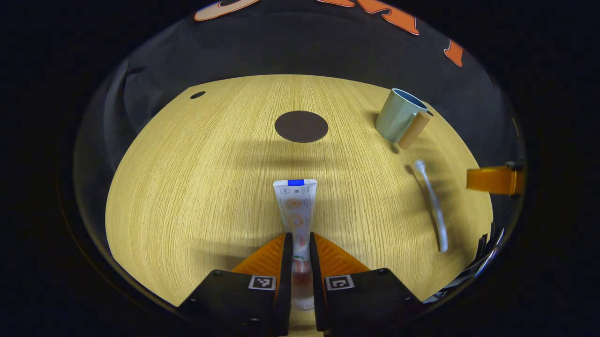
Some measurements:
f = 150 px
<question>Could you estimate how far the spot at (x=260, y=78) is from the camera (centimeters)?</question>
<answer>Estimated at 39.9 cm.</answer>
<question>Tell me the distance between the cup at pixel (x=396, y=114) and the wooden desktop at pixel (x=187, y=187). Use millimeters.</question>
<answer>Around 370 mm, point to point.</answer>
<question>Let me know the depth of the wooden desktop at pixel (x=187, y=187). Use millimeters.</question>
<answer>That's 177 mm.</answer>
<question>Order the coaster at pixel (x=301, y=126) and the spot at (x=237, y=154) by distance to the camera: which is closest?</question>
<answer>The spot at (x=237, y=154) is in front.</answer>
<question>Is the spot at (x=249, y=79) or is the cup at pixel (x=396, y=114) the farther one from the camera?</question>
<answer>Looks like the spot at (x=249, y=79).</answer>
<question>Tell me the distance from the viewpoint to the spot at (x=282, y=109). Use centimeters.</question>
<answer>The camera is 28.7 cm from the spot at (x=282, y=109).</answer>
